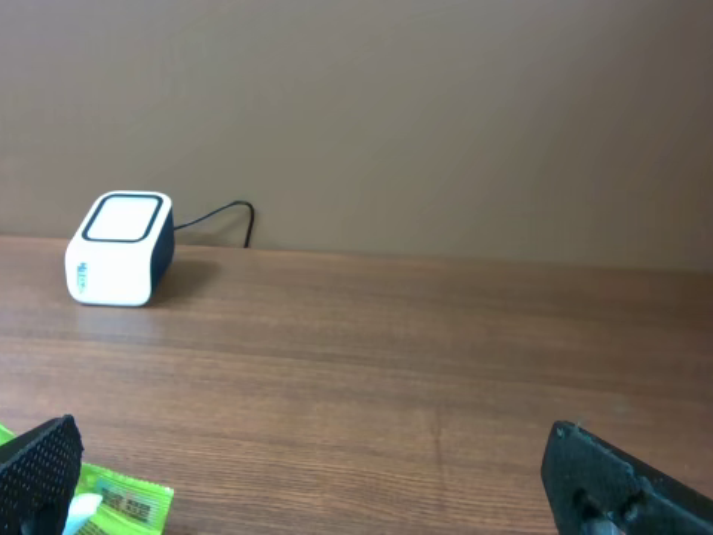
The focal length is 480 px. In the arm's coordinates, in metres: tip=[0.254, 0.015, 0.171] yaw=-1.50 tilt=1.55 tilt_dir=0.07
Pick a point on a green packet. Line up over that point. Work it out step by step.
Green packet: pixel (135, 500)
Spot straight below the gripper: below the picture
Error right in the picture ~ -0.099 m
Error up in the picture ~ 0.121 m
Picture right, in the arm's axes = (cos(yaw), sin(yaw)) = (cos(-1.50), sin(-1.50)) = (0.071, -0.997)
Picture up, in the arm's axes = (-sin(yaw), cos(yaw)) = (0.997, 0.071)
Move = error right * picture right + error up * picture up = -0.099 * (0.071, -0.997) + 0.121 * (0.997, 0.071) = (0.114, 0.107) m
Goal = tip + move = (0.254, 0.015) + (0.114, 0.107) = (0.368, 0.122) m
Distance to move = sqrt(0.114**2 + 0.107**2) = 0.156 m
Lined up to begin with (within 0.02 m)? 0.156 >= 0.02, so no
